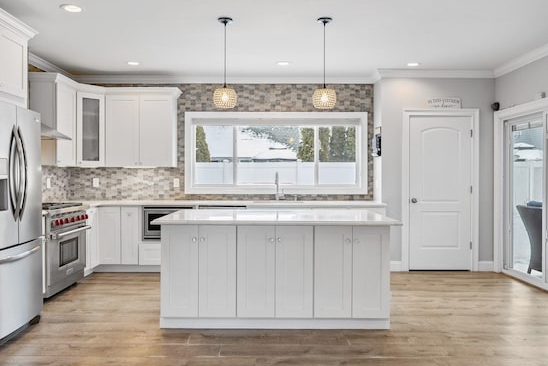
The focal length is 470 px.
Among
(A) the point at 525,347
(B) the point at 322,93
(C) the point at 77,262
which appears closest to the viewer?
(A) the point at 525,347

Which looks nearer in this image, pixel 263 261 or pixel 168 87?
pixel 263 261

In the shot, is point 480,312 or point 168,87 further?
point 168,87

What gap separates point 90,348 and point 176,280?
78 centimetres

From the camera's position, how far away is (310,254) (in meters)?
3.78

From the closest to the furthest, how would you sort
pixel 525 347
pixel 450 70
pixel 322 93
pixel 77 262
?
pixel 525 347, pixel 322 93, pixel 77 262, pixel 450 70

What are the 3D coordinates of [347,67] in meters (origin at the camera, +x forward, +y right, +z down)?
(6.03, 0.94, -1.47)

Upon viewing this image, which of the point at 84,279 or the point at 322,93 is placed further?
the point at 84,279

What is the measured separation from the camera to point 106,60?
5.64 metres

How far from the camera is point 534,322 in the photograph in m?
4.09

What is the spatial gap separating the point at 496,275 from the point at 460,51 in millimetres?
2823

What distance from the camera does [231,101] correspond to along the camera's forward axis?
13.7ft

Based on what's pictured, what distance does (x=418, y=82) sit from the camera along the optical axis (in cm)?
622

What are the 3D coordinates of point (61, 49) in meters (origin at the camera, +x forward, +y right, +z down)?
(5.15, -2.35, -1.48)

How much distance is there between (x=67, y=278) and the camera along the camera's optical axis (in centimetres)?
498

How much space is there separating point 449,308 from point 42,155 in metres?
4.73

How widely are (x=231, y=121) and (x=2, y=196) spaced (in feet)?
12.3

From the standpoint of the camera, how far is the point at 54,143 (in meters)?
5.46

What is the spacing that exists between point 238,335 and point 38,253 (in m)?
1.78

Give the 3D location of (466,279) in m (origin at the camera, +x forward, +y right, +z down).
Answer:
(5.76, 2.32, 1.17)

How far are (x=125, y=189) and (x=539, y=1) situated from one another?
528cm

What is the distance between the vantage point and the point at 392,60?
5679 mm

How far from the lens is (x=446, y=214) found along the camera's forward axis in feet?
20.5
